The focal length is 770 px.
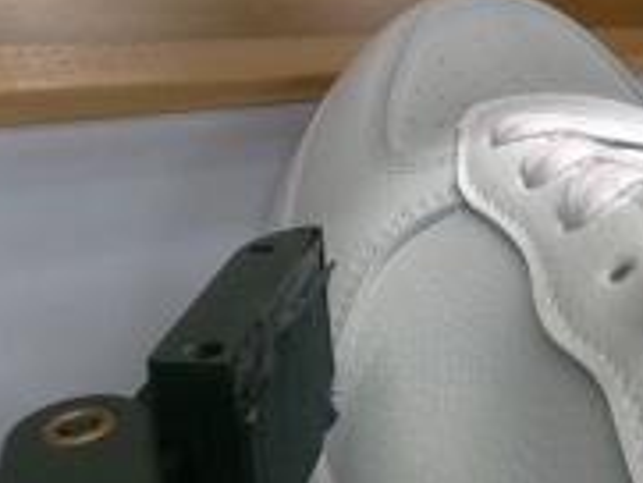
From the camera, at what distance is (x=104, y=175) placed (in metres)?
0.21

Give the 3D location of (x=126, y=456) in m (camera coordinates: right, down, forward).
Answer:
(-0.018, 0.020, 0.075)

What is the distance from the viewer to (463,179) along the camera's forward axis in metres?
0.14

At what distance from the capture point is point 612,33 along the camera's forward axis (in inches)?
12.02

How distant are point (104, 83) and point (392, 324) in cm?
12.5

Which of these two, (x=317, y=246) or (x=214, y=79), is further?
(x=214, y=79)

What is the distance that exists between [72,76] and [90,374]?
8.8 cm

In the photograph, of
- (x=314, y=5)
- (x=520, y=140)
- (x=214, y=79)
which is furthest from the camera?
(x=314, y=5)

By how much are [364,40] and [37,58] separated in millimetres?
97

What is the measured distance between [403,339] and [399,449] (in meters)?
0.02

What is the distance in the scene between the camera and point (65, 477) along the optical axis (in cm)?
7.3

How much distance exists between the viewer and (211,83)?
0.755 feet

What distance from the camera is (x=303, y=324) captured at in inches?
4.06

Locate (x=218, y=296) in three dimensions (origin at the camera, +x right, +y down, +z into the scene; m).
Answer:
(-0.012, 0.007, 0.096)

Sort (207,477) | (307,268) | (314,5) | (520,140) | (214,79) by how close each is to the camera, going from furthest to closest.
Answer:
1. (314,5)
2. (214,79)
3. (520,140)
4. (307,268)
5. (207,477)

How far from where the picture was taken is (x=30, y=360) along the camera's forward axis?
0.17 meters

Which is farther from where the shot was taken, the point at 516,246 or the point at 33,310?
the point at 33,310

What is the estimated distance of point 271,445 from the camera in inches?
3.51

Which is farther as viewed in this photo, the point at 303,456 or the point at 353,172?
the point at 353,172

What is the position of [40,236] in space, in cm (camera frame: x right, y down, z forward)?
(-6.1, -0.1, 19.0)

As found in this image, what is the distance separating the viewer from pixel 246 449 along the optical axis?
0.08 m

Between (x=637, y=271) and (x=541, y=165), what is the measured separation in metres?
0.04
